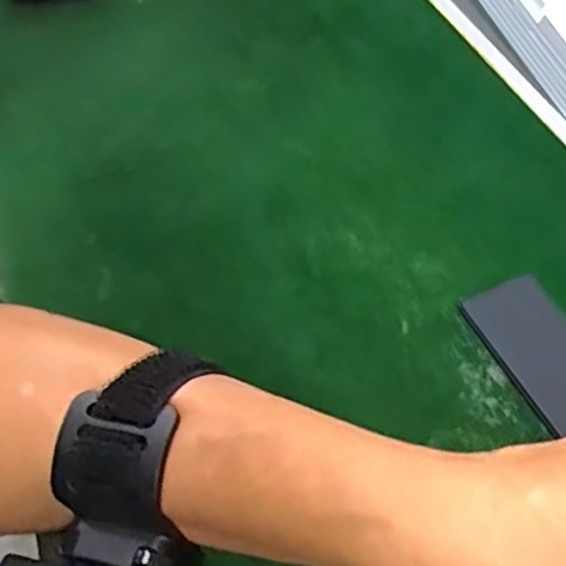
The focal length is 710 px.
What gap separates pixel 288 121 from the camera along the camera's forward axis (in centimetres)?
40.8

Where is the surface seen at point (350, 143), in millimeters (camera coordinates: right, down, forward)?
(39, -78, 392)

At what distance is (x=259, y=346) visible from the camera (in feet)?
1.06

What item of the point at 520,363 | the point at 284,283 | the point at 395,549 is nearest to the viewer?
the point at 395,549

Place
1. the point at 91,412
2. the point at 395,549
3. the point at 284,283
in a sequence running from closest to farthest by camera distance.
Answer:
the point at 395,549
the point at 91,412
the point at 284,283

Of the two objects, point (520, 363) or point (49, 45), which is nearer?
point (520, 363)

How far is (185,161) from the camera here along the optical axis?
38.7 cm

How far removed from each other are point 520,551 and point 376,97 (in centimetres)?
30.6

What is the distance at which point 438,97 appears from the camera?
0.41 metres

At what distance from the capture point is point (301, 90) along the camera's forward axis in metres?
0.42

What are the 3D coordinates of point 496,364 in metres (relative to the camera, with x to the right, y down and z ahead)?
(0.094, 0.035, 0.304)

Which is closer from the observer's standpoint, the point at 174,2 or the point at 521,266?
the point at 521,266

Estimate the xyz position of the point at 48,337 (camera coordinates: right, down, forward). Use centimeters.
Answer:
(-7.9, 1.8, 25.6)

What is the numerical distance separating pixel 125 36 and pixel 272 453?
0.35 m

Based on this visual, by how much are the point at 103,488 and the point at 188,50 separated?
30.9 cm

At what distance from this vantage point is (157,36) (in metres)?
0.46

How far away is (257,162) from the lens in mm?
392

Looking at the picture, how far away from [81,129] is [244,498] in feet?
0.88

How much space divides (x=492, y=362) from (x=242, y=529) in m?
0.14

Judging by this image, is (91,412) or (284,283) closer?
(91,412)

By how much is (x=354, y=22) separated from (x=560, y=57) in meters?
0.16

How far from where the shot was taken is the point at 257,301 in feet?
1.10

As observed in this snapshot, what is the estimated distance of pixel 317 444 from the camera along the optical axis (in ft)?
0.67
